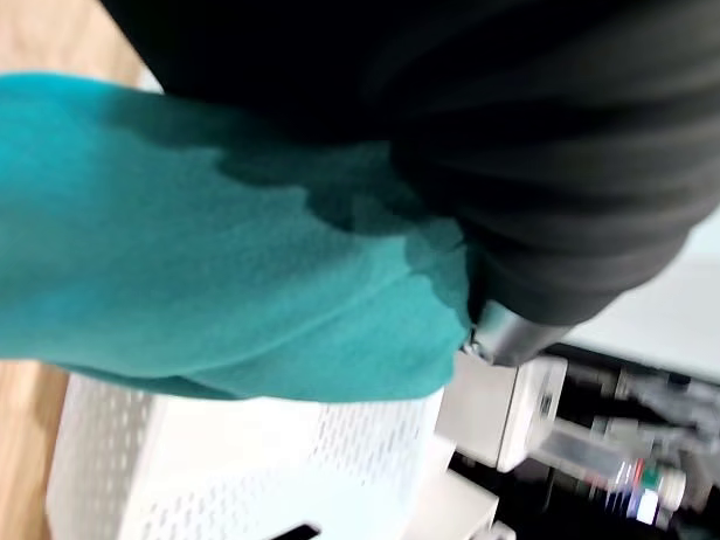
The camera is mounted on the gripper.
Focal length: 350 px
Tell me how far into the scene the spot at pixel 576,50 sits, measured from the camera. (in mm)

About 47 millimeters.

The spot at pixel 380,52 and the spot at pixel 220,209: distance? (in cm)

About 5 centimeters.

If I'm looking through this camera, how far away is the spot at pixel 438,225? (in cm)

About 9 centimeters.

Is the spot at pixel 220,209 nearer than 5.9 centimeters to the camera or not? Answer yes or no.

No.

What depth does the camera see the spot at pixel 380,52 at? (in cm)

About 6 centimeters.

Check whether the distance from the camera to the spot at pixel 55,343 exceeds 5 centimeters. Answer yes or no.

Yes.

